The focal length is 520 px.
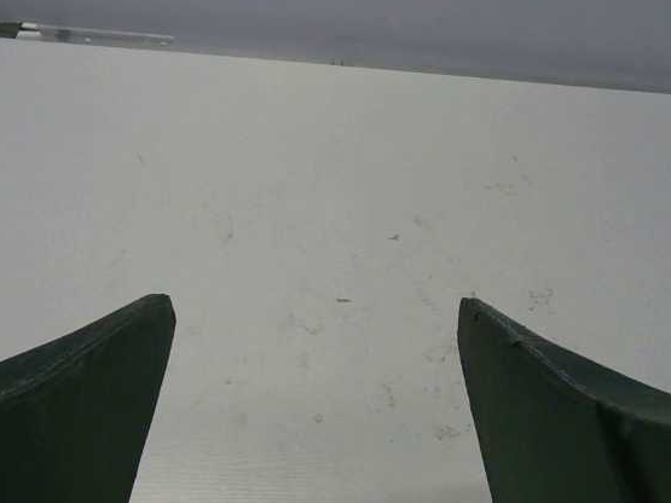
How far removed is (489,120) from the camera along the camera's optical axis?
2.165ft

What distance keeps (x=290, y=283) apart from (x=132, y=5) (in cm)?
43.4

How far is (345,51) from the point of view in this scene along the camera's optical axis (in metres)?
0.721

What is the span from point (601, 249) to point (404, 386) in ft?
0.924

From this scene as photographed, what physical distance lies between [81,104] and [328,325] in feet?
1.233

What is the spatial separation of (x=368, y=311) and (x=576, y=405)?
396 millimetres

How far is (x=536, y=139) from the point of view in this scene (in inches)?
25.63

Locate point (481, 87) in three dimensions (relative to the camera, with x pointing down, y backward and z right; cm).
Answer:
(-22.0, -70.1, 19.7)

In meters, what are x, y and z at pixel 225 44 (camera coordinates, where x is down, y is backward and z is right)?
(-0.279, -0.699, -0.148)

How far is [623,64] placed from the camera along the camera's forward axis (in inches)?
30.15

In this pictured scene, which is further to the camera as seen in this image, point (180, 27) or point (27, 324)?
point (180, 27)

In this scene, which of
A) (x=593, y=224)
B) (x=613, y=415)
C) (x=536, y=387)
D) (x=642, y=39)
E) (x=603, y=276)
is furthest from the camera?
(x=642, y=39)

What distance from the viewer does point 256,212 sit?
1.705ft

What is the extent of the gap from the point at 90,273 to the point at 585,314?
458 millimetres

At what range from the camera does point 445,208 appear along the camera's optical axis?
55.9 cm

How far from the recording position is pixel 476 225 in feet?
1.808

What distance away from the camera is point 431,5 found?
674mm

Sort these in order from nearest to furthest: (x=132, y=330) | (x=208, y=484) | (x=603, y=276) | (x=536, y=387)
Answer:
(x=536, y=387) < (x=132, y=330) < (x=208, y=484) < (x=603, y=276)

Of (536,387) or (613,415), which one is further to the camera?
(536,387)

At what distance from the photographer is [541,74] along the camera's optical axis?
2.518 feet

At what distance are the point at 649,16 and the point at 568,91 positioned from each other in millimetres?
143

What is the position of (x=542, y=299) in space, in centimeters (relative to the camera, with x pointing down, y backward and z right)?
(4.6, -50.6, 20.0)

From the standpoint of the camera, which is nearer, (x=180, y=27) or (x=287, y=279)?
(x=287, y=279)
